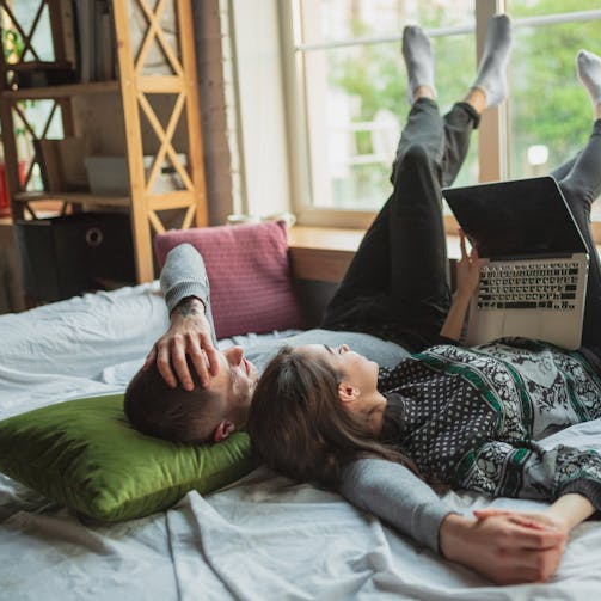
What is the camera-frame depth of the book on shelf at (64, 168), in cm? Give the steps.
Edges: (35, 154), (85, 154)
Physical size across the line of sight ≈ 18.4 cm
Size in the image = 85 − 35 = 50 px
Focal length ≈ 870 px
Depth = focal length × physical size / size in the image = 870 × 18.4 / 50 = 320.2 cm
